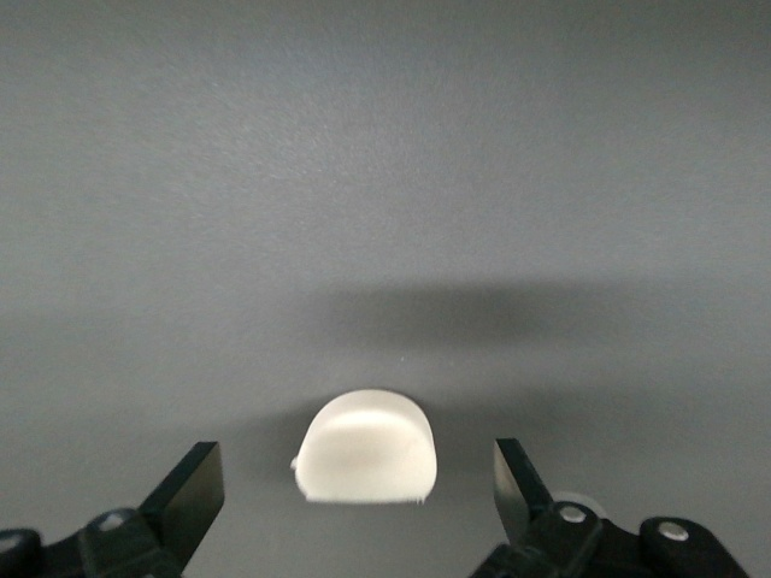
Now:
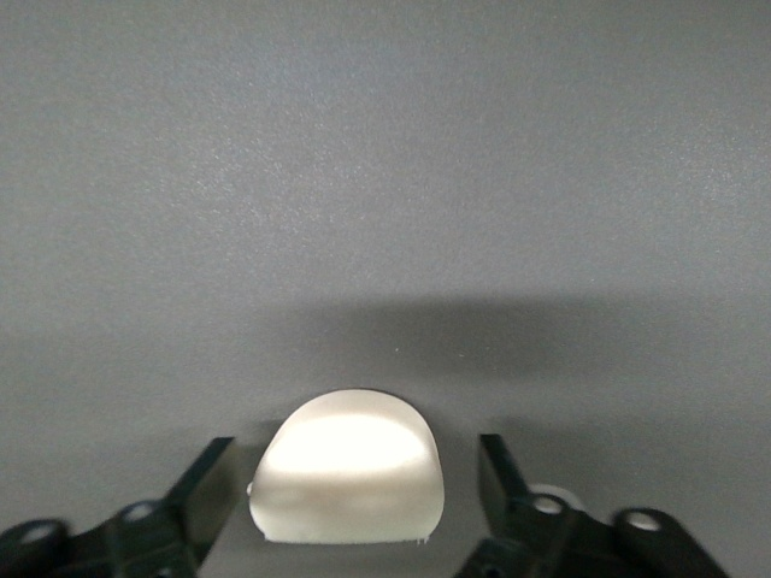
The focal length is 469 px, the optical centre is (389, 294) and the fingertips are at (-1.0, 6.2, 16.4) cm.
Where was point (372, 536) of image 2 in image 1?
[384, 498]
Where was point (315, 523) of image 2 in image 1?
[342, 489]
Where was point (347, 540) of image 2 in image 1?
[366, 500]
